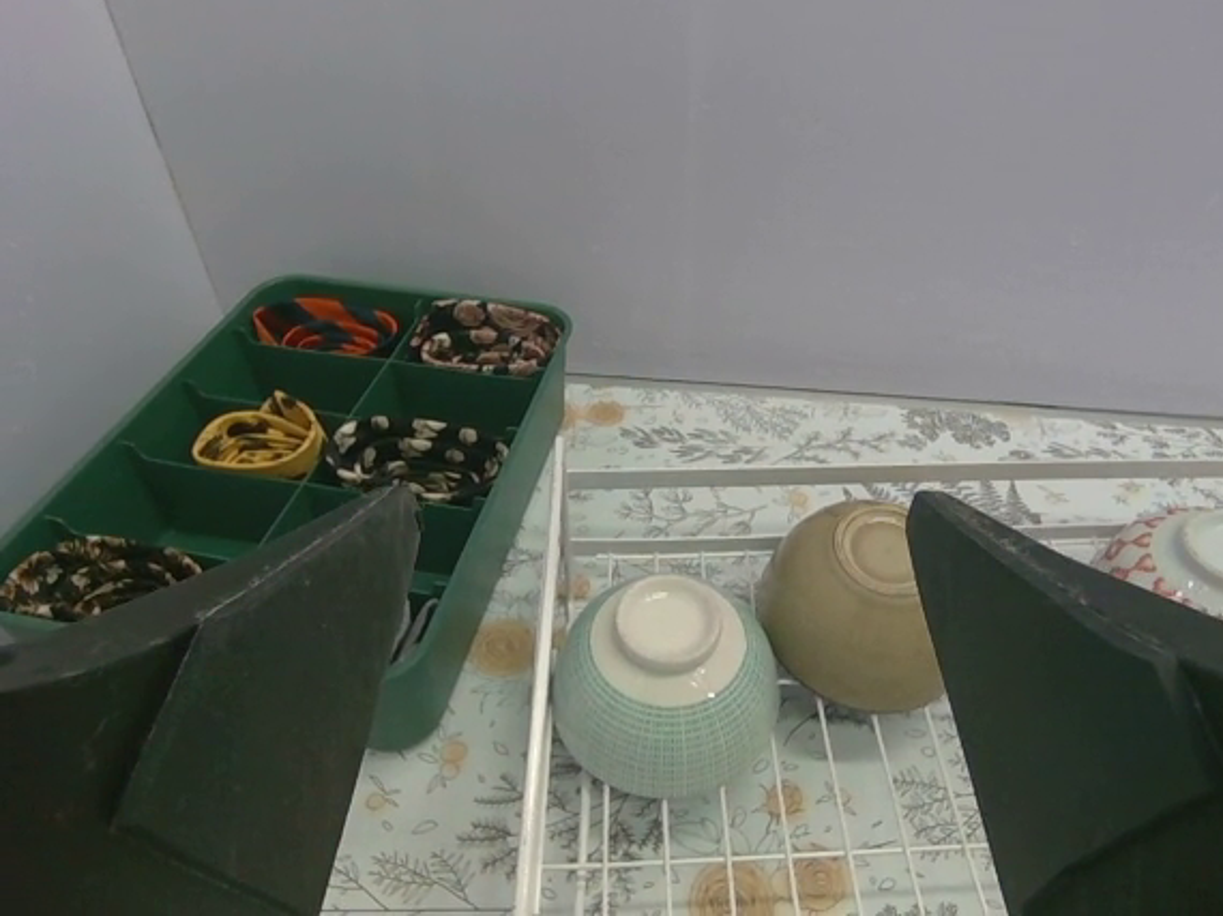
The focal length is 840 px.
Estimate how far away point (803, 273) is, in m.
0.63
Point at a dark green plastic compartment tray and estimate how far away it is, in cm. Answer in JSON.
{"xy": [140, 488], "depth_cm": 49.8}
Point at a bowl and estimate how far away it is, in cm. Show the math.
Position in the image: (666, 674)
Endpoints: (666, 575), (666, 796)
Span in pixels = 796 − 575 = 221 px
Actual span ≈ 9.6 cm
Distance from the camera = focal length × actual span ÷ span in pixels = 840 × 9.6 ÷ 221 = 36.5 cm
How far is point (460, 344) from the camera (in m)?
0.60
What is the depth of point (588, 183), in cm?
59.5
